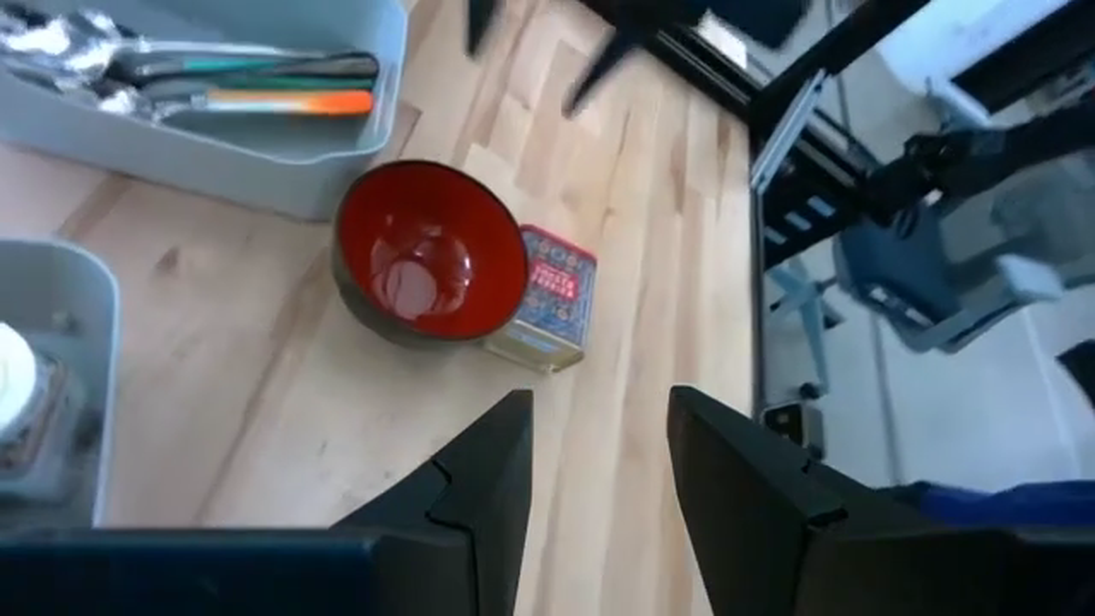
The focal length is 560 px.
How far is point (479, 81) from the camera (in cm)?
47.8
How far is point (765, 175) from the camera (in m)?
0.661
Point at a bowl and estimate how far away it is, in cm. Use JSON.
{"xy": [428, 257], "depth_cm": 34.5}
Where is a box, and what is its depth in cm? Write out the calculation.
Location: (551, 295)
Endpoints: (529, 366), (567, 241)
Size in pixels = √((567 - 529)² + (366 - 241)²) = 131 px
Physical size ≈ 9.1 cm
Depth = focal length × physical size / size in pixels = 560 × 9.1 / 131 = 38.9 cm
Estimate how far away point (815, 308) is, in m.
1.945
